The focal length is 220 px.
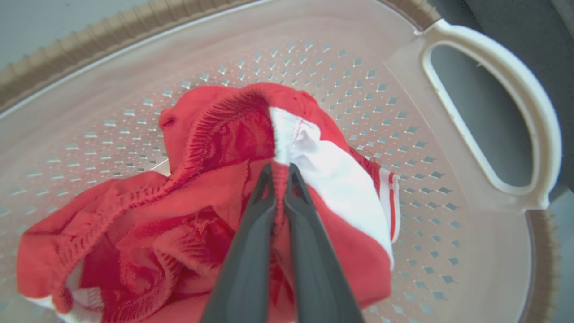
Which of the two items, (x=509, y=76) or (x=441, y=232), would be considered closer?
(x=509, y=76)

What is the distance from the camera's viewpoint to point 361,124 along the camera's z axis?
0.182 metres

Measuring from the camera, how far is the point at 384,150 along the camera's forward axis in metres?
0.178

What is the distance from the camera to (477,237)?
13.3cm

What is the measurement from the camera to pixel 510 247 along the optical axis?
118mm

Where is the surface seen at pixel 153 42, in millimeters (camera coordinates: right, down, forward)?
(-63, -53, 100)

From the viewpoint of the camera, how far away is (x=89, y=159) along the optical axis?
132mm

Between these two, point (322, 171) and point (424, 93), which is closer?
point (322, 171)

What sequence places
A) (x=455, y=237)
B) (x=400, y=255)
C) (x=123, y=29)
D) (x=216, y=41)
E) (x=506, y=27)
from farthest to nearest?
(x=506, y=27)
(x=400, y=255)
(x=455, y=237)
(x=216, y=41)
(x=123, y=29)

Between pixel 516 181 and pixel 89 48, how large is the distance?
46.1 cm

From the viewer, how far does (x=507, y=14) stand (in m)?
0.223

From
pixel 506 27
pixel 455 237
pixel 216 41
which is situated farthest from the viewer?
pixel 506 27

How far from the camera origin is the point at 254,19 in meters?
0.118

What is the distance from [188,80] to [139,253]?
110 mm

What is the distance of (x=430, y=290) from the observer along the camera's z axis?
0.479ft

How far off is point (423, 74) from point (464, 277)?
0.426 ft

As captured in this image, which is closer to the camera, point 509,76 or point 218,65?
point 509,76

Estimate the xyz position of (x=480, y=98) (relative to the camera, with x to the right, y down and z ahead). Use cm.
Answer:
(27.5, -8.1, 30.3)

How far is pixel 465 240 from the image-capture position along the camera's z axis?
0.458 feet

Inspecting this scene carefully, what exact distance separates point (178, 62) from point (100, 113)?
50 mm

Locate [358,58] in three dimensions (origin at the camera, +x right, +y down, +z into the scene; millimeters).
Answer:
(47, -63, 143)

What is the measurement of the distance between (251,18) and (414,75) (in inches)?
3.90

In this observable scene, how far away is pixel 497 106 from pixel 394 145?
0.883ft
